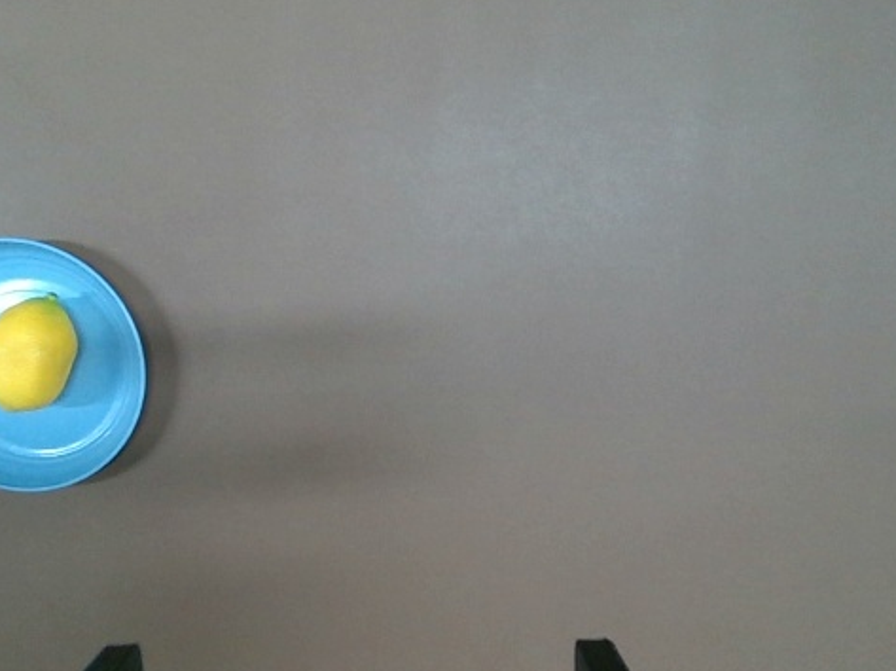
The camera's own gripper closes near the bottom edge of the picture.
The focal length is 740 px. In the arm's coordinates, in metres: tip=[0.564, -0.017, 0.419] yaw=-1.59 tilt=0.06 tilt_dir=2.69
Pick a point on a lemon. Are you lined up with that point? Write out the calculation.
Lemon: pixel (29, 351)
Where the gripper would land: (405, 366)
Offset right in the image ≈ -0.266 m
Offset up in the image ≈ 0.023 m
Image right, in the arm's axes = (cos(yaw), sin(yaw)) = (cos(-1.59), sin(-1.59)) = (-0.019, -1.000)
Image up, in the arm's axes = (-sin(yaw), cos(yaw)) = (1.000, -0.019)
Move = offset right × image right + offset up × image up = -0.266 × (-0.019, -1.000) + 0.023 × (1.000, -0.019) = (0.028, 0.266) m
Target = tip + move = (0.564, -0.017) + (0.028, 0.266) = (0.592, 0.249) m
Distance to move = √(0.028² + 0.266²) = 0.267 m
Lined up (within 0.02 m)? 0.267 ≥ 0.02, so no
